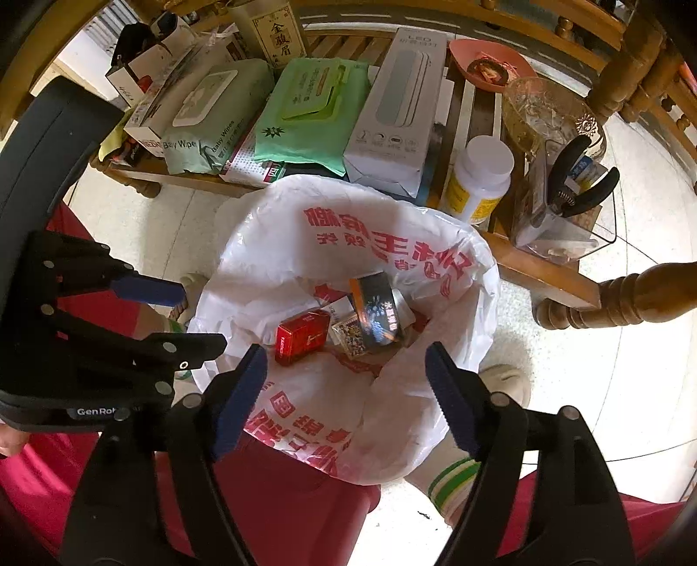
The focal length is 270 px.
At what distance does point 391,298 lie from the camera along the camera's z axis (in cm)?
34.9

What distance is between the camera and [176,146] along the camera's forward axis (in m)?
0.251

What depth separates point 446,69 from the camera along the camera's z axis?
0.279 metres

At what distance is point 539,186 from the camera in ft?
0.553

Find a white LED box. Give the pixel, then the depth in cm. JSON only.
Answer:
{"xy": [399, 100], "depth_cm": 20.4}

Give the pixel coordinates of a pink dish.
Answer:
(489,65)

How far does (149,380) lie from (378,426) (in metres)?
0.211

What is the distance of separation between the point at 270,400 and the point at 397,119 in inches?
11.12

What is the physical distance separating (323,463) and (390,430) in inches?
2.64

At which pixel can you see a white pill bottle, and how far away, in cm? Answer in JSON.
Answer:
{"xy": [479, 178], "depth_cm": 17.2}

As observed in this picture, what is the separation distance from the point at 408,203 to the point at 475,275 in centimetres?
7.8

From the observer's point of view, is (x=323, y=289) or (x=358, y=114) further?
(x=323, y=289)

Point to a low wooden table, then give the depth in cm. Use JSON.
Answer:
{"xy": [544, 270], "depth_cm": 22.5}

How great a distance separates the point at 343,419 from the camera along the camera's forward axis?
0.809 ft

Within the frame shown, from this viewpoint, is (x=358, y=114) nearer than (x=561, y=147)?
No

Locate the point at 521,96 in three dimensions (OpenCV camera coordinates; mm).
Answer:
(205, -216, 210)

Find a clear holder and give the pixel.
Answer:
[574,186]

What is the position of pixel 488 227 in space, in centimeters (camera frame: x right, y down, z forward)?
(14.1, -5.3, 24.2)

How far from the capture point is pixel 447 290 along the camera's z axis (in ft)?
0.839

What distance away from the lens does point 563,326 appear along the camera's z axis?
303 millimetres

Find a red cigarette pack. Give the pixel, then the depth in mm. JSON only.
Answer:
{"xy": [301, 334], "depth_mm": 337}

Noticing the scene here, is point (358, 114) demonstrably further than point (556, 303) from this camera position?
No

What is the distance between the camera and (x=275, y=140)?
22.7cm
